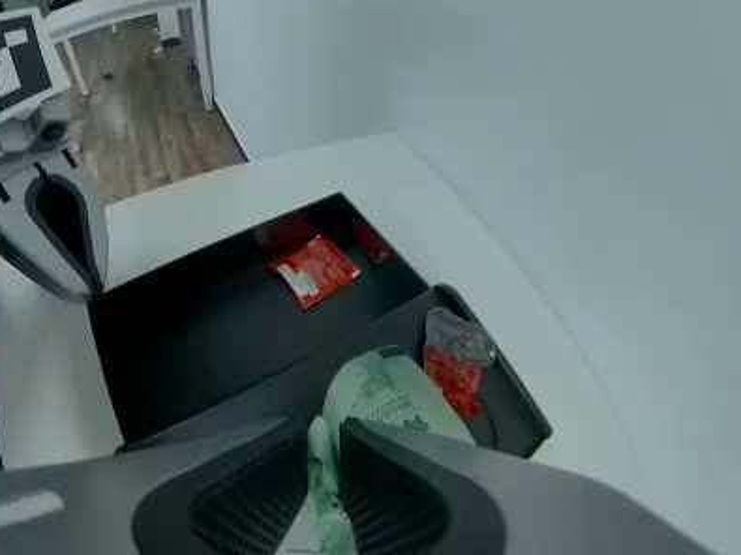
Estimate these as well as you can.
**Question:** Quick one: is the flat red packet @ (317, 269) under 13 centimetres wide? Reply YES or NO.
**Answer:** YES.

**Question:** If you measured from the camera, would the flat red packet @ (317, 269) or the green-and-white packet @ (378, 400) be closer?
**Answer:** The green-and-white packet.

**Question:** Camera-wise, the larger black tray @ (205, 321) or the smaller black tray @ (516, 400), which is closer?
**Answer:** The smaller black tray.

